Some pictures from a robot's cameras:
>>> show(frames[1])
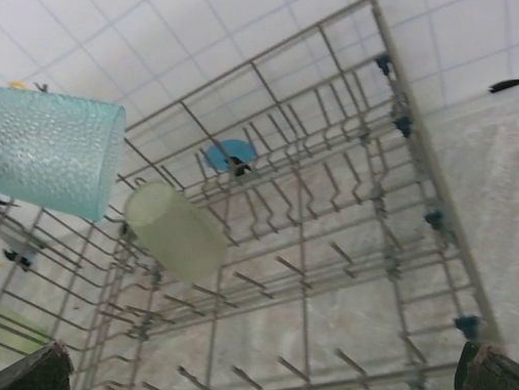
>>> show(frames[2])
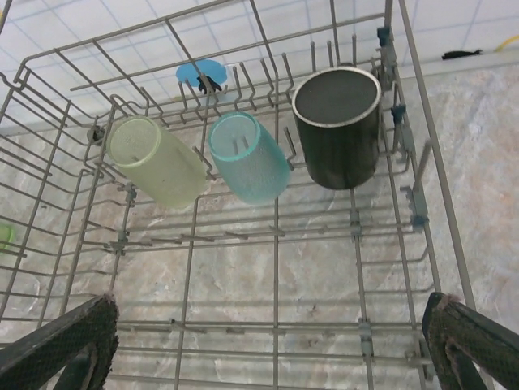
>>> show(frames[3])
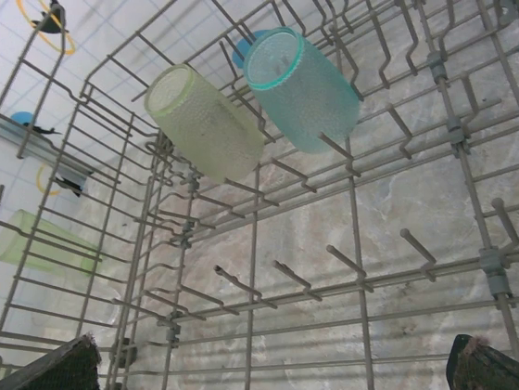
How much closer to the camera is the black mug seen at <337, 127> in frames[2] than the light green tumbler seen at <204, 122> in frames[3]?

5.9 cm

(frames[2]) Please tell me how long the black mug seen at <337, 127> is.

12.4 cm

